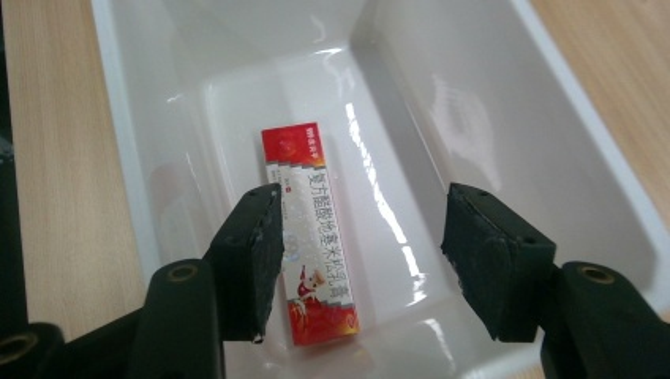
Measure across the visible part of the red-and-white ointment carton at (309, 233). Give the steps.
True span ≈ 14.1 cm
Edges: (291, 127), (327, 340)
Span in pixels = sqrt((327 - 291)^2 + (340 - 127)^2) = 216 px
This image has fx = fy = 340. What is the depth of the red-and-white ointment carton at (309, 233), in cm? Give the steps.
Depth = focal length * true span / span in pixels = 340 * 14.1 / 216 = 22.2 cm
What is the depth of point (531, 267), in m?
0.07
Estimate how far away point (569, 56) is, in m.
0.30
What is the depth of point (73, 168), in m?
0.26
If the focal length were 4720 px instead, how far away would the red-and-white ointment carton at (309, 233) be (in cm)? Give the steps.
Depth = focal length * true span / span in pixels = 4720 * 14.1 / 216 = 308.1 cm
